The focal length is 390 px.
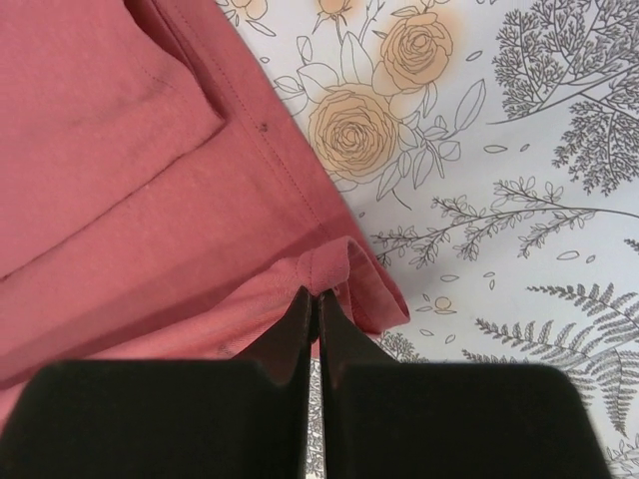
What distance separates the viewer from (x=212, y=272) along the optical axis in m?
0.212

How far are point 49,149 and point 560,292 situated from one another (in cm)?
26.0

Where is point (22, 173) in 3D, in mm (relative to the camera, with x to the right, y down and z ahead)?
(-159, -38, 207)

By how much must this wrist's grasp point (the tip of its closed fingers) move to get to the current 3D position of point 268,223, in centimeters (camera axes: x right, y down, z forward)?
(-2.4, -2.9, 4.4)

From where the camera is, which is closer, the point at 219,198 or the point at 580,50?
the point at 580,50

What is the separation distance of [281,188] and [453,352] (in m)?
0.122

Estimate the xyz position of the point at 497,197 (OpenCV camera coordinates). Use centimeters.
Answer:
(7.6, -2.0, 16.8)

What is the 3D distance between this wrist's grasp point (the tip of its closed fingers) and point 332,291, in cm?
1.4

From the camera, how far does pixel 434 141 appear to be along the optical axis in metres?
0.164

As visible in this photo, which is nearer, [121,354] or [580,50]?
[580,50]

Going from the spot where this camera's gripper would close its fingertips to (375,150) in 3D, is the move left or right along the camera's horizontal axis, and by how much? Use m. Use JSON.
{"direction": "right", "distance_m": 0.026}

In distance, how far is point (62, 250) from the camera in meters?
0.226

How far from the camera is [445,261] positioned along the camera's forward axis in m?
0.184

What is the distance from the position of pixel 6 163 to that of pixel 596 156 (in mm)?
283

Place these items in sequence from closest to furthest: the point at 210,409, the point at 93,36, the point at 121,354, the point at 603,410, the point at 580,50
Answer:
the point at 210,409 → the point at 580,50 → the point at 93,36 → the point at 603,410 → the point at 121,354

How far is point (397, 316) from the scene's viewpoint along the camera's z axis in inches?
7.46

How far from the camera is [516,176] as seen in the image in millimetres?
163

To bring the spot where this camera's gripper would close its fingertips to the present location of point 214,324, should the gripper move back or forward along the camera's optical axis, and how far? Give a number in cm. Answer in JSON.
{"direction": "forward", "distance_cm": 2.9}

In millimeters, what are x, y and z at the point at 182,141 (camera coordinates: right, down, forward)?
(-64, -48, 183)

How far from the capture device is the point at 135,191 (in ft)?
0.659

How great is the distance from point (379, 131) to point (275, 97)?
0.156ft

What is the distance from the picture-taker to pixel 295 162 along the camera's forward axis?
7.03 inches

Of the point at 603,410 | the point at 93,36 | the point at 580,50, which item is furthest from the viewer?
the point at 603,410

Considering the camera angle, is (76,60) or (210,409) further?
(76,60)

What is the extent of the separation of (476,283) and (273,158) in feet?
0.368

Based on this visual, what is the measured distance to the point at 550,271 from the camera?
17.6 cm

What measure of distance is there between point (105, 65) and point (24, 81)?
47mm
